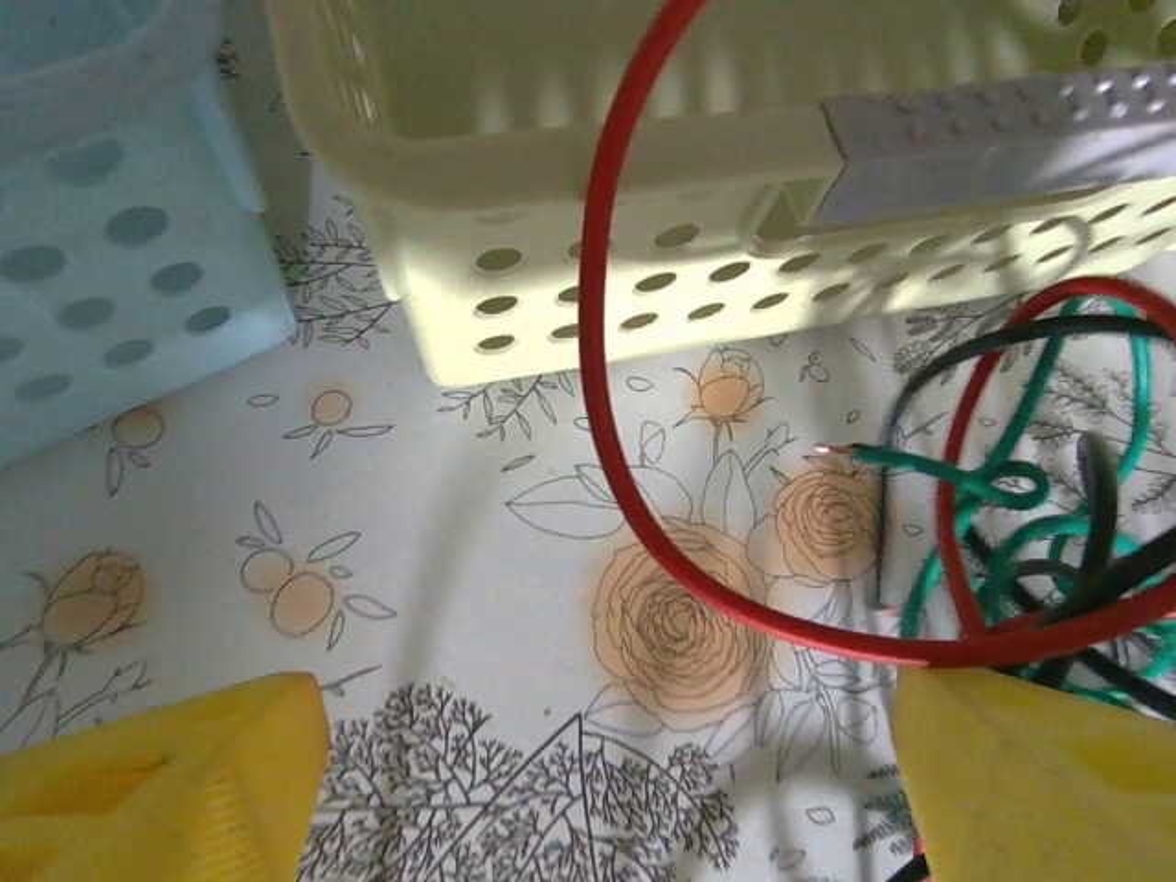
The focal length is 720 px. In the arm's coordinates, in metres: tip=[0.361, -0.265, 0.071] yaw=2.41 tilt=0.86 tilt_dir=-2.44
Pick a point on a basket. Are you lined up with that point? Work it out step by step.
Basket: at (842, 160)
Spot straight below the gripper: (567, 717)
Error right in the picture ≈ 0.025 m
Error up in the picture ≈ 0.063 m
Picture right, in the arm's axes = (cos(yaw), sin(yaw)) = (cos(2.41), sin(2.41)) = (-0.744, 0.668)
Picture up, in the arm's axes = (-sin(yaw), cos(yaw)) = (-0.668, -0.744)
Move = error right × picture right + error up × picture up = 0.025 × (-0.744, 0.668) + 0.063 × (-0.668, -0.744) = (-0.061, -0.030) m
Target = tip + move = (0.361, -0.265) + (-0.061, -0.030) = (0.300, -0.295) m
Distance to move = √((-0.061)² + (-0.030)²) = 0.068 m
Lined up (within 0.02 m)? 0.068 ≥ 0.02, so no
